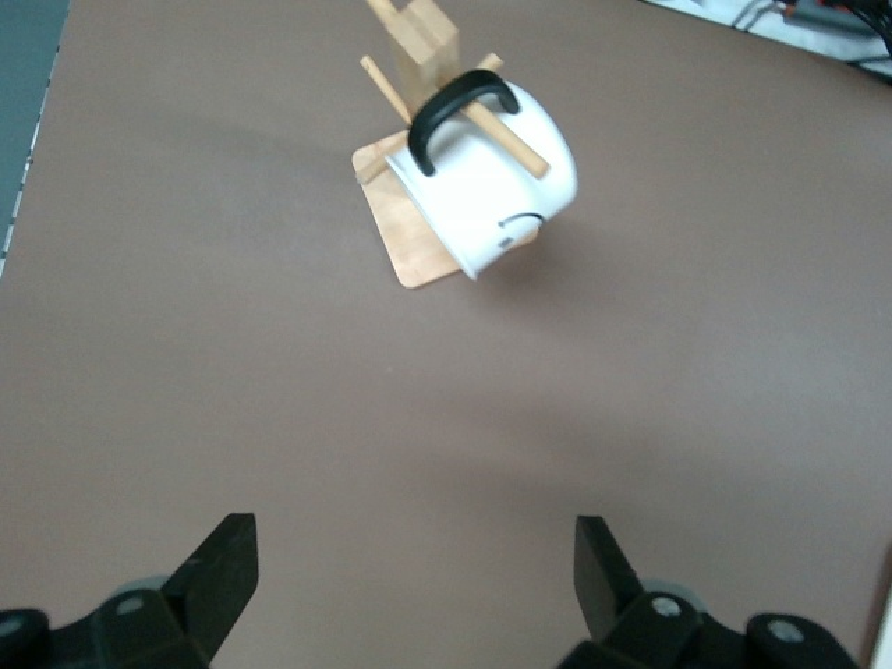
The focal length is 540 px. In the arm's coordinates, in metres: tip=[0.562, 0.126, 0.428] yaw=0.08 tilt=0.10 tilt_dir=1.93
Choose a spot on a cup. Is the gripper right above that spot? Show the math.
Cup: at (491, 184)
Where the gripper would land: (453, 399)
Error right in the picture ≈ 0.032 m
Error up in the picture ≈ 0.148 m
Picture right, in the arm's axes = (cos(yaw), sin(yaw)) = (cos(0.08), sin(0.08)) = (0.997, 0.080)
Picture up, in the arm's axes = (-sin(yaw), cos(yaw)) = (-0.080, 0.997)
Move = error right · picture right + error up · picture up = 0.032 · (0.997, 0.080) + 0.148 · (-0.080, 0.997) = (0.020, 0.150) m
Goal = tip + move = (0.562, 0.126) + (0.020, 0.150) = (0.582, 0.276) m
Distance to move = √(0.020² + 0.150²) = 0.151 m
Lined up (within 0.02 m)? 0.151 ≥ 0.02, so no
